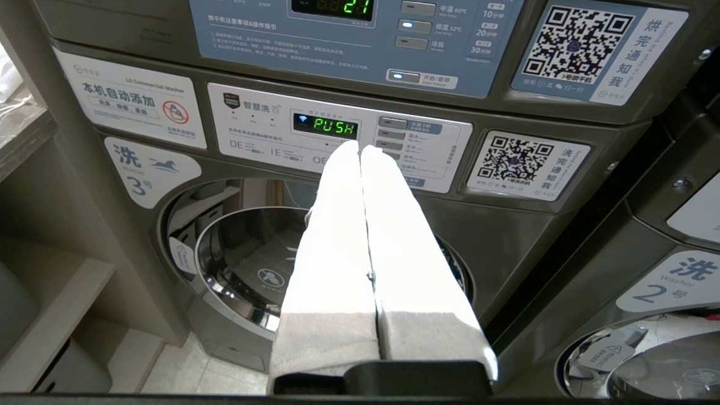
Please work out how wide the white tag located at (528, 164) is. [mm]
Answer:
About 101 millimetres.
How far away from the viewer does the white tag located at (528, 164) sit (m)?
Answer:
About 0.432 metres.
